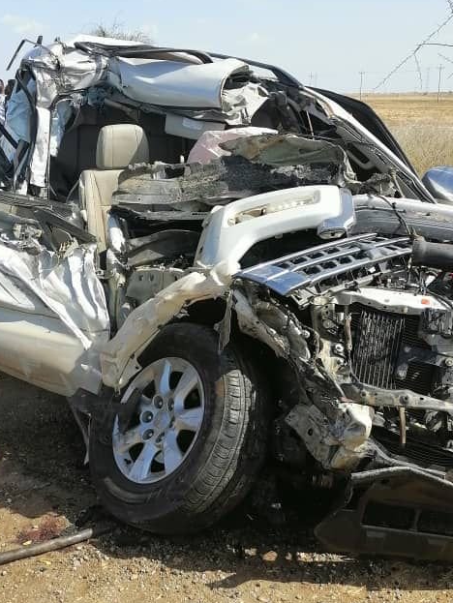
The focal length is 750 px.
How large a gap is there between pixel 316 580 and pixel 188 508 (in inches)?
24.3

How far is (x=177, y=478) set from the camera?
3172 millimetres

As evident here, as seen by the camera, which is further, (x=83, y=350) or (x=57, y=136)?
(x=57, y=136)

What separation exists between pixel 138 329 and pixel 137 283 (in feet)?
1.61

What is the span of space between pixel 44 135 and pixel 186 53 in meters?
1.14

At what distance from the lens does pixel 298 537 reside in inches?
135

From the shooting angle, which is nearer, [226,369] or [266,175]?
[226,369]

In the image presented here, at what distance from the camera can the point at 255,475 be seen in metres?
3.16

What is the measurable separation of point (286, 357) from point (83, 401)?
4.46ft

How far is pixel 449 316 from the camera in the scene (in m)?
2.96

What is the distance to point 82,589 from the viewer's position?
117 inches

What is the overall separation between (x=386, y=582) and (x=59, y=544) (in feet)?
4.64

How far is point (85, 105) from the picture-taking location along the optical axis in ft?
17.9

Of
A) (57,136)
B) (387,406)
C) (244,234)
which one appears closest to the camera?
(387,406)

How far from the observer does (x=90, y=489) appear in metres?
3.80

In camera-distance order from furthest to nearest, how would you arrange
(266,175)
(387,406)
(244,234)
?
1. (266,175)
2. (244,234)
3. (387,406)

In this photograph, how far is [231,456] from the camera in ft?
10.1

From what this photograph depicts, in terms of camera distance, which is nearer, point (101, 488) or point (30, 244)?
point (101, 488)

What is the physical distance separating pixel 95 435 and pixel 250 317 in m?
1.10

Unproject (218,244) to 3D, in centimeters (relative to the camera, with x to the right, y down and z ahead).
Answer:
(-4, -26, 341)

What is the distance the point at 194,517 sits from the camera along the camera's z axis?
313 centimetres

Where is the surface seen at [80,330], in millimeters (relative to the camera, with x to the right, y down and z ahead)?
(-770, 153, 3926)

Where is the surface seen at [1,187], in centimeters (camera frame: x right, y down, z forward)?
(-178, -91, 589)
